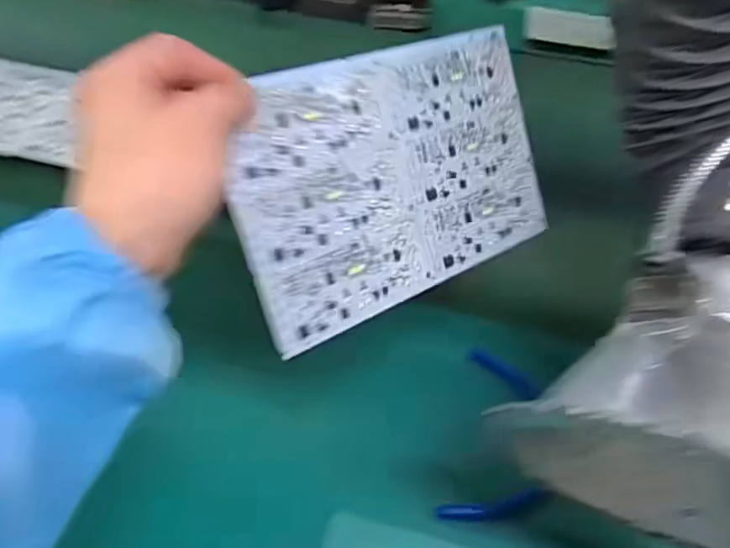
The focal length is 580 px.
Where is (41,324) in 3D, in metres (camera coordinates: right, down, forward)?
(-0.109, 0.017, 0.196)

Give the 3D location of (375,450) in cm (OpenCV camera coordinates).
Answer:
(0.7, 11.3, 37.3)

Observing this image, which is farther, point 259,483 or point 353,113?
point 259,483

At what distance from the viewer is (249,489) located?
1.145ft

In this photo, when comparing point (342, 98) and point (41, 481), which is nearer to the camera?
point (41, 481)

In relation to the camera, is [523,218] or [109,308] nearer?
[109,308]

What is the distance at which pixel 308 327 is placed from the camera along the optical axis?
11.94 inches

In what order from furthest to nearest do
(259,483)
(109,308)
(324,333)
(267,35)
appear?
(267,35)
(259,483)
(324,333)
(109,308)

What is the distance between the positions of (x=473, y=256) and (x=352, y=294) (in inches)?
3.62

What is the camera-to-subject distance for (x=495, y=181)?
37.4cm

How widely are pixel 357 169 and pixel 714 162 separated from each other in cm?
18.1

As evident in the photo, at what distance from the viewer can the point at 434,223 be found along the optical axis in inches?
13.73

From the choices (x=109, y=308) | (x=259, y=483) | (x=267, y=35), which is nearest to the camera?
(x=109, y=308)

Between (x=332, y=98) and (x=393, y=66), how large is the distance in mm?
45

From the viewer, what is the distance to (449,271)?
35.6 centimetres

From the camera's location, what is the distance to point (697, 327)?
0.861 feet

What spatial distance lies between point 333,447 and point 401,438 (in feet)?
0.15

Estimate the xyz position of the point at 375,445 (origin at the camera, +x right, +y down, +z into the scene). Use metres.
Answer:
(0.006, 0.110, 0.375)

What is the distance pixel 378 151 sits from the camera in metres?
0.32

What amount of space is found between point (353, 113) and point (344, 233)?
65mm

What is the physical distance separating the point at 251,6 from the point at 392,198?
1.698 ft

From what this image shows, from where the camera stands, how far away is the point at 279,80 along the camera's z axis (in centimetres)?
29.1

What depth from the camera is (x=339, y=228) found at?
31.3cm
